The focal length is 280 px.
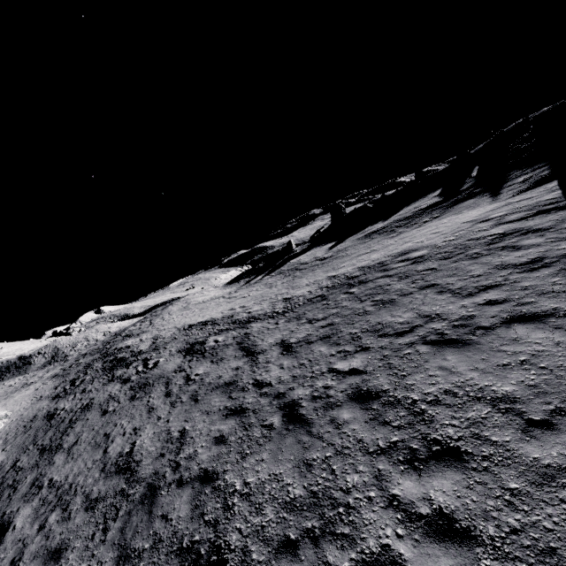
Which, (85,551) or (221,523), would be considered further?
(85,551)

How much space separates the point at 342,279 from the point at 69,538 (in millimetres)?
15595

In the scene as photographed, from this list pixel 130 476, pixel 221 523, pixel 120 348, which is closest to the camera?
pixel 221 523

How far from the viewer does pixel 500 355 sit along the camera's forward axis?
5699 mm

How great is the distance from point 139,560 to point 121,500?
255 centimetres

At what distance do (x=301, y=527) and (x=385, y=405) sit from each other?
2.72m

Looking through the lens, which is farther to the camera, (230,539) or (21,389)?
(21,389)

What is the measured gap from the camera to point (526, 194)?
1567 centimetres

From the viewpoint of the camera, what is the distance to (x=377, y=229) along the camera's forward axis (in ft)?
107

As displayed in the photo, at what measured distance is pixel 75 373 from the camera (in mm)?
23844

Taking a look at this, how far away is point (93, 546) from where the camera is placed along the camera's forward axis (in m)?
6.48

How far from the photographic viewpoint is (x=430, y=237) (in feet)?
57.3

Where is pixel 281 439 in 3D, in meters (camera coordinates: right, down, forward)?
(-0.03, 3.65, 6.59)

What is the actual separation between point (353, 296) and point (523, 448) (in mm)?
9701

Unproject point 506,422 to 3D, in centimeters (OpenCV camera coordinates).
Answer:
(348, 217, 441)

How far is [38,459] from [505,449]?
17090mm

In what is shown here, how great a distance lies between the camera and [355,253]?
2523 cm

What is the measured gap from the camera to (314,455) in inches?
223

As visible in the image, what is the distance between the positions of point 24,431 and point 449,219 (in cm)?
2948

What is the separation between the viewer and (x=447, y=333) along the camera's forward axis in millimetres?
7176

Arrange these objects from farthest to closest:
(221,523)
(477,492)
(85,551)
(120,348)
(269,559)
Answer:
1. (120,348)
2. (85,551)
3. (221,523)
4. (269,559)
5. (477,492)

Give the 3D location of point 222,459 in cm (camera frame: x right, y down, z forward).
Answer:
(-150, 437, 701)

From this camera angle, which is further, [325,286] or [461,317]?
[325,286]
